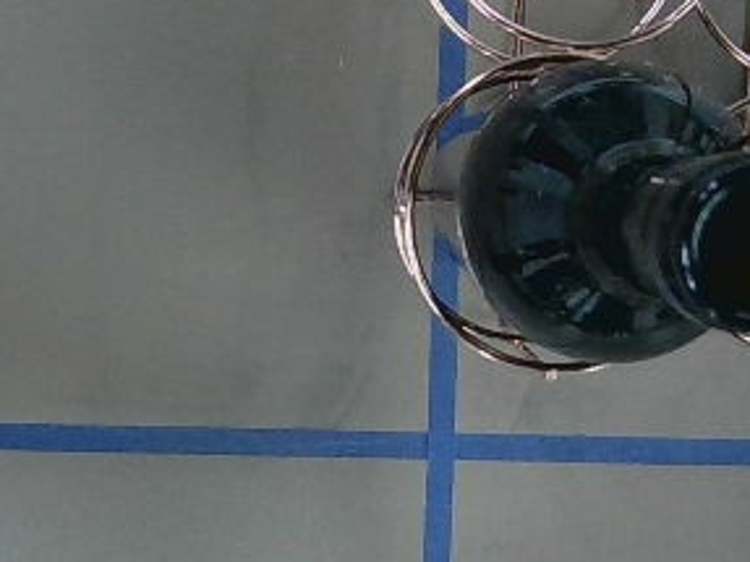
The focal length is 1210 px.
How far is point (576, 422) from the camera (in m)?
0.44
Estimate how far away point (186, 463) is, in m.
0.44
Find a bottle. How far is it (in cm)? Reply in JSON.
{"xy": [625, 231], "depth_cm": 22.0}
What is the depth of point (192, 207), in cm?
43.4
